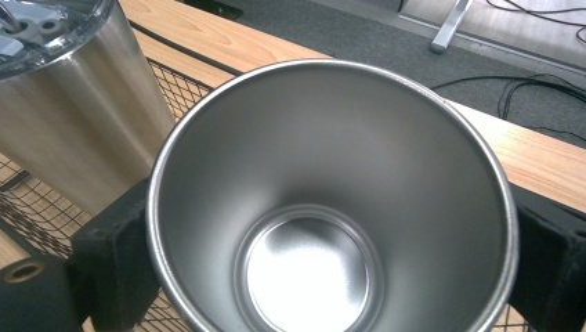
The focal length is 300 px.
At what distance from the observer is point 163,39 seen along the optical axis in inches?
15.27

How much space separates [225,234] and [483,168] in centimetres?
7.6

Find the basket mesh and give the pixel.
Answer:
(26, 208)

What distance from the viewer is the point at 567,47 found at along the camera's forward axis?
1.414 metres

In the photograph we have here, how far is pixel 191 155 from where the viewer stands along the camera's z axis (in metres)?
0.077

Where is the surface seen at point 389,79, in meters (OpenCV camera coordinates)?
(0.026, -0.023, 0.081)

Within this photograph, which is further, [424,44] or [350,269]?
[424,44]

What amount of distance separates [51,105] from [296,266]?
12.1 cm

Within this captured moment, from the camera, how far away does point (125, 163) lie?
0.174 meters

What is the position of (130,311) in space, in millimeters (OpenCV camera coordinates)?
(-35, 32, 65)

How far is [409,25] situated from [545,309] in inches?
66.79

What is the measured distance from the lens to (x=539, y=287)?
65mm

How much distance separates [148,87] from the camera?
16.8 cm

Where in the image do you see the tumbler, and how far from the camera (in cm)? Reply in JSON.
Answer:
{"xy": [62, 104], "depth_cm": 12.8}

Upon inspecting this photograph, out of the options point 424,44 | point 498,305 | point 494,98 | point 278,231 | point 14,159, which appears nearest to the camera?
point 498,305

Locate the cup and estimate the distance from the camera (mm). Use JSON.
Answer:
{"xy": [325, 208], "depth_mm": 120}

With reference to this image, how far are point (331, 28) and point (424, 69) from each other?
49.7 cm

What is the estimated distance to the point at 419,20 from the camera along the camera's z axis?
1.527m

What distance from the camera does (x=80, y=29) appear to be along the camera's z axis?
0.123m

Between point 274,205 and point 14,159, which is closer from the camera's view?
point 274,205
